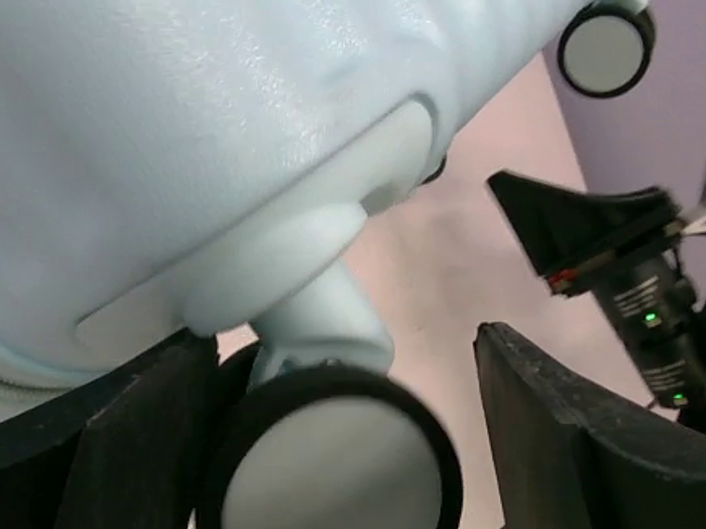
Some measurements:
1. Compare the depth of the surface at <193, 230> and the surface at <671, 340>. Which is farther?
The surface at <671, 340>
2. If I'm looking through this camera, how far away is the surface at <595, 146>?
Approx. 798 mm
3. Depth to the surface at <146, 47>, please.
Approx. 108 mm
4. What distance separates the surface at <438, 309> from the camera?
Approx. 514 mm
